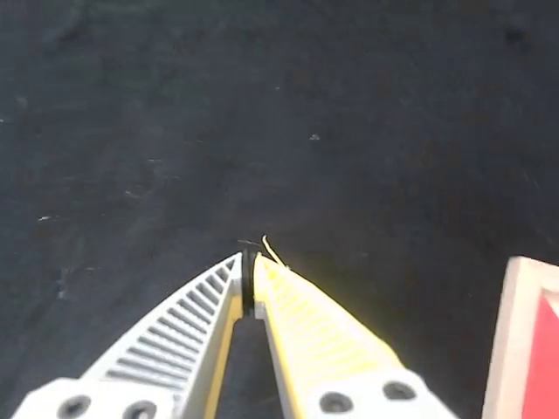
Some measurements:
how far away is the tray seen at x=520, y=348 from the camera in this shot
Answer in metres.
Depth: 0.148 metres.
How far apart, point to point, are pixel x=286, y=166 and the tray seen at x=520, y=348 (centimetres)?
It comes to 11.3 centimetres.
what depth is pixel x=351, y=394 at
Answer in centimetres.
I'd estimate 7.2 centimetres.
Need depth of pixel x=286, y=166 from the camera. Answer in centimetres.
I'd say 16.8 centimetres.
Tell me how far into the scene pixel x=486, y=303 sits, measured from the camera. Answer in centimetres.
About 15.8 centimetres from the camera.
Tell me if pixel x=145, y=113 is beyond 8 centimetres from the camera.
yes
